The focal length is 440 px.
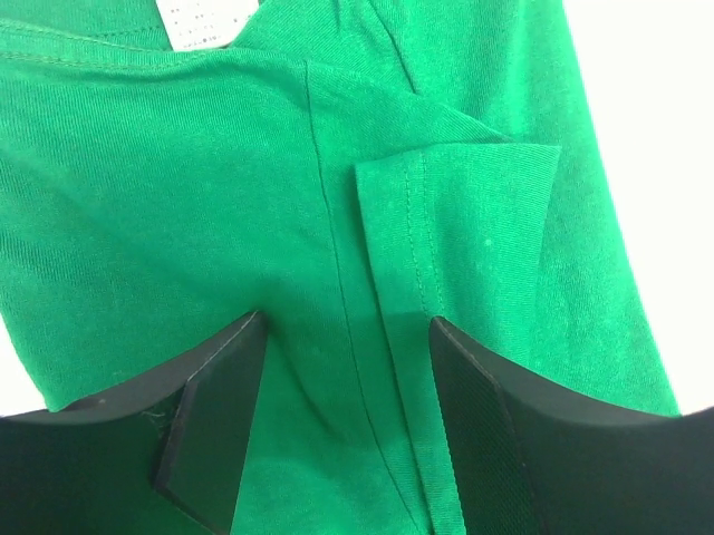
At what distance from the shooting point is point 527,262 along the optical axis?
0.160 metres

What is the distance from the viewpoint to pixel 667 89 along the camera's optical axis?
7.13 inches

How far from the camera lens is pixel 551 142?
162 mm

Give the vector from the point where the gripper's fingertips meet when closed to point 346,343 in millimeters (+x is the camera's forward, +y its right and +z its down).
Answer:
(4, 1, 7)

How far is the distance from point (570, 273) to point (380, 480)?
0.348 ft

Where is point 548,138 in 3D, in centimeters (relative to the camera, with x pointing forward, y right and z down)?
(16.1, 7.4, -4.9)

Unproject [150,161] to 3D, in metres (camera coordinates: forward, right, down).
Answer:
(0.137, -0.063, -0.035)

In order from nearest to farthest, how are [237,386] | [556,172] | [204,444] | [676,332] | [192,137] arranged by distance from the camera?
[204,444] → [237,386] → [192,137] → [556,172] → [676,332]

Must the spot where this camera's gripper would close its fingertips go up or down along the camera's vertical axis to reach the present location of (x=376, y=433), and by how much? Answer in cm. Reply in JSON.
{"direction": "down", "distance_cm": 4.1}

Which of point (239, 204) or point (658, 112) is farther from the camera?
point (658, 112)

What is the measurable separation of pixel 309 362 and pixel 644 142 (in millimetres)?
164

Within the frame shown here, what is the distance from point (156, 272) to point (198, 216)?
0.023 m

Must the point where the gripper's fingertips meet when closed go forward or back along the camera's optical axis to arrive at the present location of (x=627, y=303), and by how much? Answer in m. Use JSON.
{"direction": "forward", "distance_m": 0.024}

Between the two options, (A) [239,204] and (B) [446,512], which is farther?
(B) [446,512]

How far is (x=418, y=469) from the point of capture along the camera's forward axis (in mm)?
163

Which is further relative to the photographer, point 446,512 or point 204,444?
point 446,512

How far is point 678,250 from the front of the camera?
186 mm

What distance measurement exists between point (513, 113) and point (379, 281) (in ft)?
0.257

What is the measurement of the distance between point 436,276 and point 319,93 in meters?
0.073

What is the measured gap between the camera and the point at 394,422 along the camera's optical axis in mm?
160

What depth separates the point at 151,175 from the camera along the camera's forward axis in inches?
5.42

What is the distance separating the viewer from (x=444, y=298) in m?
0.155

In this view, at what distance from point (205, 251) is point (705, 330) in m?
0.212

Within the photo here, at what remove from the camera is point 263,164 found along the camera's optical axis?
0.144 meters

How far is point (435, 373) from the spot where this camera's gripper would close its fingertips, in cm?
3.4

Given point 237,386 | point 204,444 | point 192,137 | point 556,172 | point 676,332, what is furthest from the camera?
point 676,332

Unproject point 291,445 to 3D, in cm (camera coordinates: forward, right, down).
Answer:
(15.5, -2.0, 6.2)
